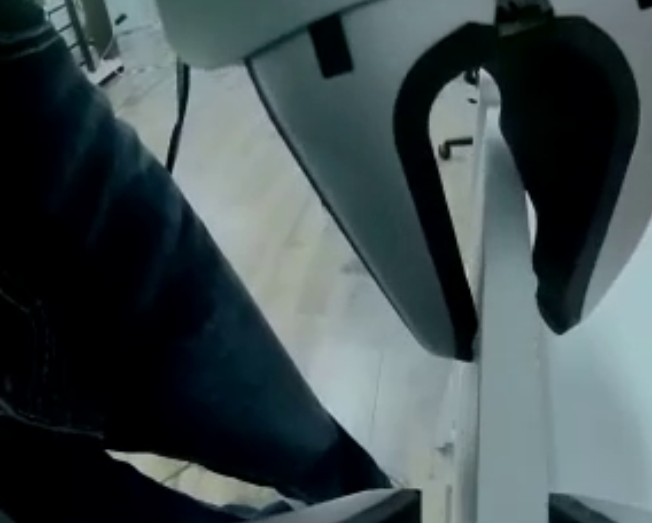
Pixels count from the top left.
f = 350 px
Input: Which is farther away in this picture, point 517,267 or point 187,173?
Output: point 187,173
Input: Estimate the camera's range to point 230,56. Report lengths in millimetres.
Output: approx. 71 mm
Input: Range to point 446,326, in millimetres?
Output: approx. 102 mm
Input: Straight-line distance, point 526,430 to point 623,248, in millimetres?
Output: approx. 62 mm
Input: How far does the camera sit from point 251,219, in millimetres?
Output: approx. 1504 mm
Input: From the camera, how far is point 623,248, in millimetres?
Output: approx. 77 mm
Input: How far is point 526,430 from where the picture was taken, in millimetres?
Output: approx. 69 mm
